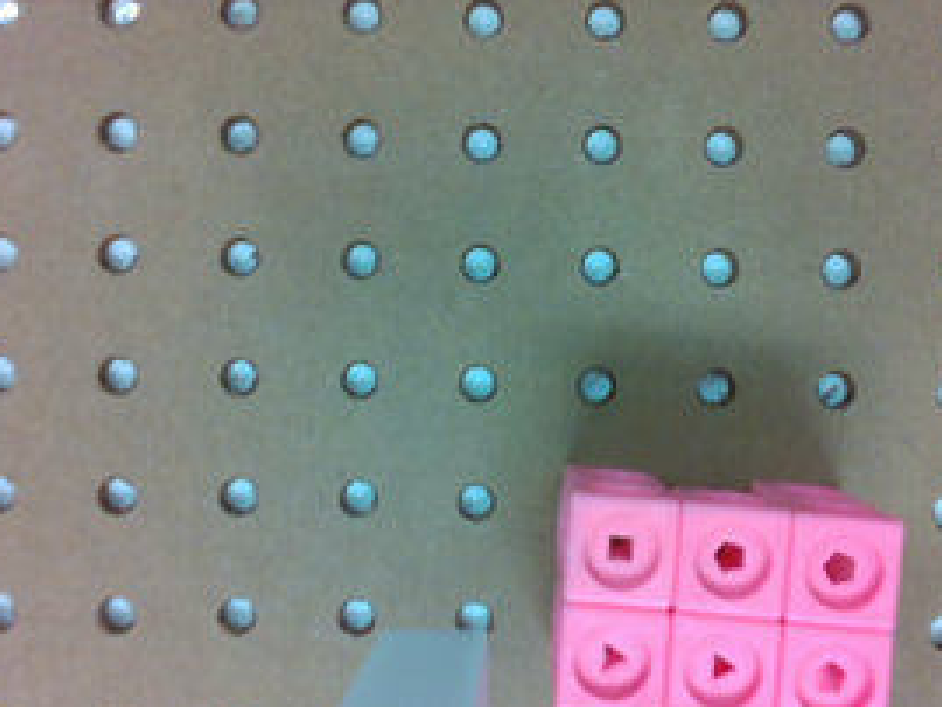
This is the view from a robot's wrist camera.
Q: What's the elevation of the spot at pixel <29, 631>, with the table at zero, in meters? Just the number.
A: 0.000
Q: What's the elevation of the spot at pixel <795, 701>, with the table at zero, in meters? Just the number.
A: 0.038
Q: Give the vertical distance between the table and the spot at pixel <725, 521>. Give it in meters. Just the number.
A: 0.038
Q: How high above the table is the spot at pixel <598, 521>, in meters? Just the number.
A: 0.038
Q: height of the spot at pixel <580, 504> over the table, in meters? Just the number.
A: 0.039
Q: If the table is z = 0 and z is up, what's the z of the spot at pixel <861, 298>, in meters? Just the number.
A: 0.000
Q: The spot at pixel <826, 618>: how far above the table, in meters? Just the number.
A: 0.039
